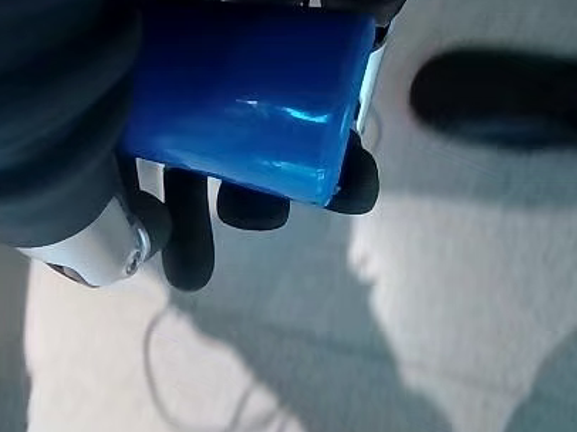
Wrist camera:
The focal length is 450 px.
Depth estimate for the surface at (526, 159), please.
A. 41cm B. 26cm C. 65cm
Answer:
A
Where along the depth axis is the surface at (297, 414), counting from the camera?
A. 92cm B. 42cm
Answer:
B
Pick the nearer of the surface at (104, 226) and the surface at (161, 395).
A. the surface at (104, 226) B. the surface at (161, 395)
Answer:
A
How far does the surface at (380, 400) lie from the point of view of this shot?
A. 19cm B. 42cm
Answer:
B
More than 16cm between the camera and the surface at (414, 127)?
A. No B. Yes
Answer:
B
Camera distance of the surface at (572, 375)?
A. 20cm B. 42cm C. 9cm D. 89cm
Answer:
B
